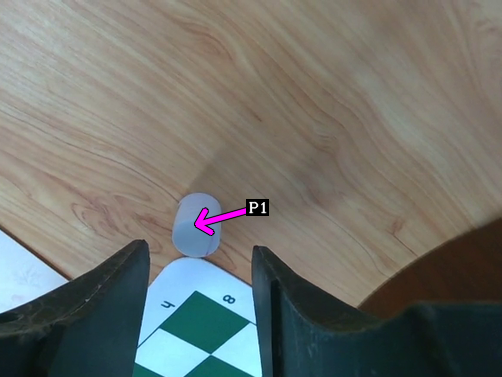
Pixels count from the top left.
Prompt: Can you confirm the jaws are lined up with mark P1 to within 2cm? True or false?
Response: true

